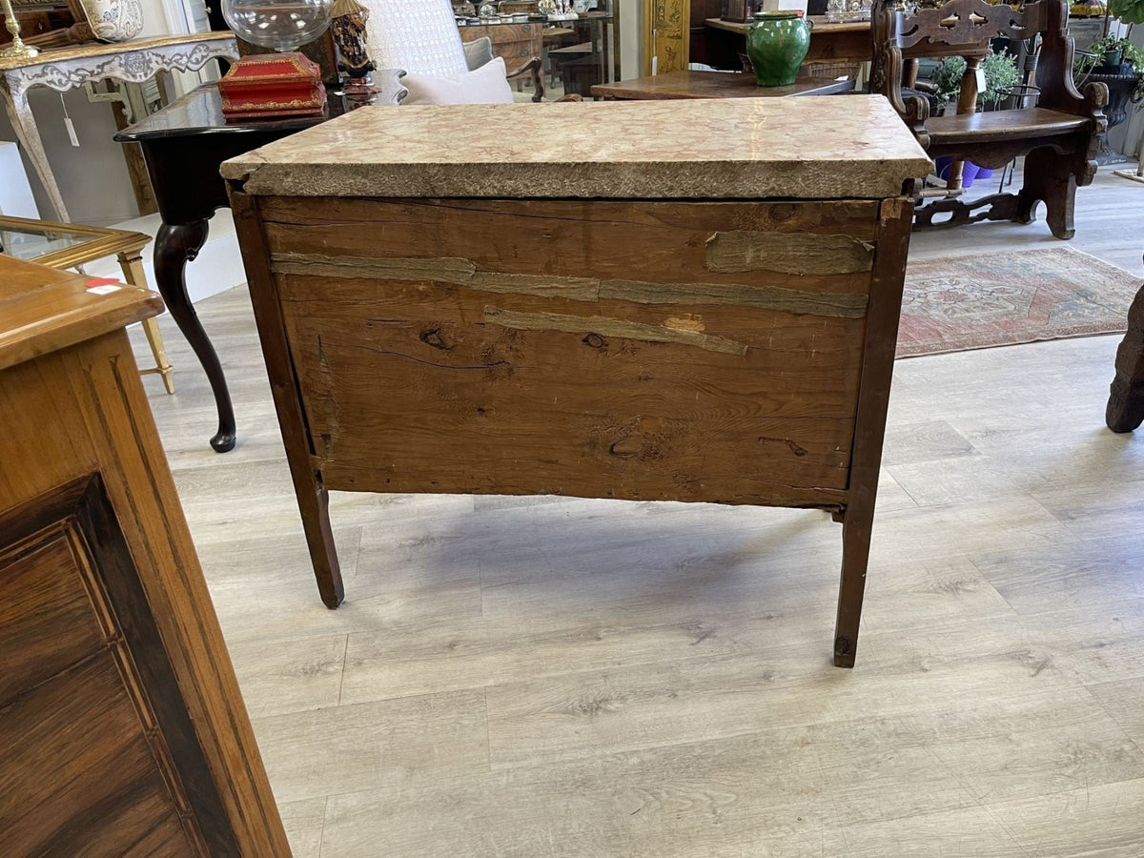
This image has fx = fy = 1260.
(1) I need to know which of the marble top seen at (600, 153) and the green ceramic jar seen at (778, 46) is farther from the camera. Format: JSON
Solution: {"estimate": "green ceramic jar"}
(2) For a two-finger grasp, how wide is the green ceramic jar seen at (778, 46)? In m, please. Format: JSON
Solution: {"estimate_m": 0.22}
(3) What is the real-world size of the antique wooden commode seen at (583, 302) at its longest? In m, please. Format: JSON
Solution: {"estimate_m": 1.20}
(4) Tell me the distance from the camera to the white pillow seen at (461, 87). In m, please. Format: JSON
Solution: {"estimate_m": 3.84}
